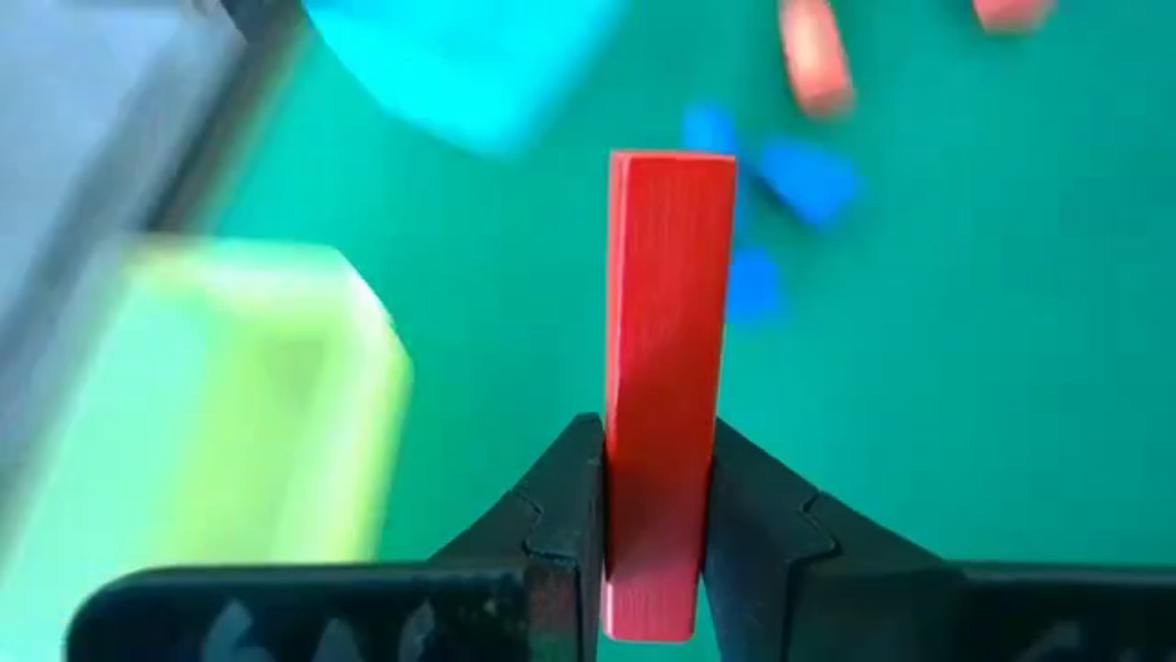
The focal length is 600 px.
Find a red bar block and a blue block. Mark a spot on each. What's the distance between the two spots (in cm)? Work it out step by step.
Red bar block: pixel (814, 52), depth ≈ 34.4 cm
Blue block: pixel (814, 181), depth ≈ 32.5 cm
Difference across the image ≈ 8.0 cm
Depth difference = 34.4 - 32.5 = 1.9 cm
Distance = sqrt(difference across the image^2 + depth difference^2) = sqrt(8.0^2 + 1.9^2) = 8.2 cm
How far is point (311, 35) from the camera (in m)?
0.41
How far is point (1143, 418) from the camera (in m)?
0.28
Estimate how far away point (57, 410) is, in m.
0.25
